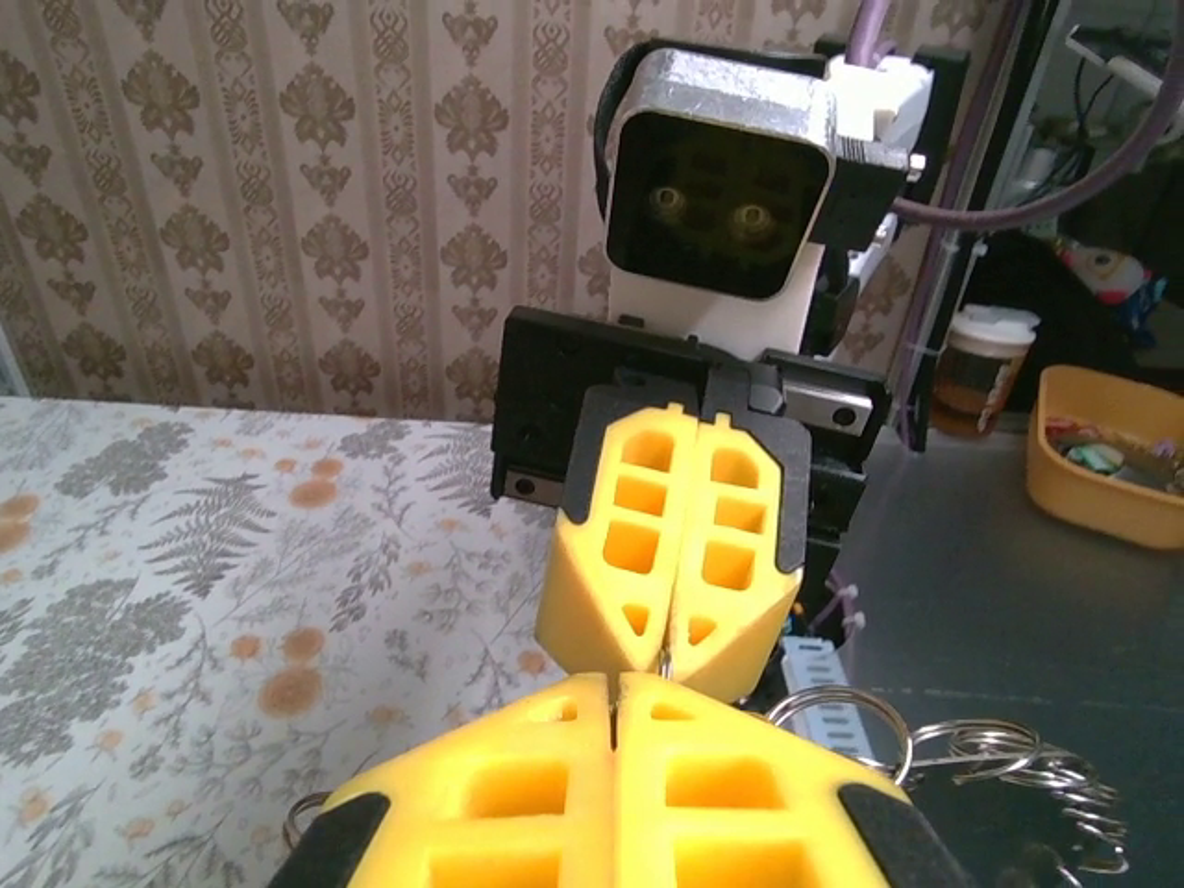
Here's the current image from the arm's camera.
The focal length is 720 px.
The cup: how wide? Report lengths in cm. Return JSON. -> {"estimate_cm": 8.3}
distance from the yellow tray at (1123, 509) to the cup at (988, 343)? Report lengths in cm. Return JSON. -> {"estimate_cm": 20.6}
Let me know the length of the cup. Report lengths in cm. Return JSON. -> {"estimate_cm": 14.6}
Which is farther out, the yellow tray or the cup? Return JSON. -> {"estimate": "cup"}
